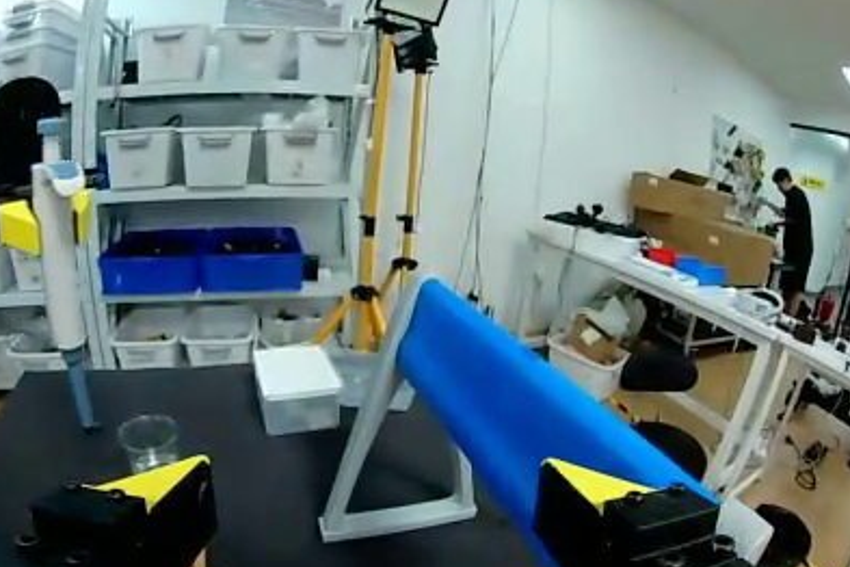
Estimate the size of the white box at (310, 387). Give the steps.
Actual size ≈ 10.6 cm
Endpoints: (260, 395), (341, 383)
Size in pixels = sqrt((341 - 260)^2 + (395 - 383)^2) = 82 px
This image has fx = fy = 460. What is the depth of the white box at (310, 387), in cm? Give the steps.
Distance = focal length * actual size / size in pixels = 460 * 10.6 / 82 = 59.5 cm
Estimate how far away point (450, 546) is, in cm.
40.7
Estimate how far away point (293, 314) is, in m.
2.207
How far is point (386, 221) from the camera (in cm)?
242.8
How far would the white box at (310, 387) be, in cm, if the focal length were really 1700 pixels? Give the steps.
Distance = focal length * actual size / size in pixels = 1700 * 10.6 / 82 = 219.8 cm
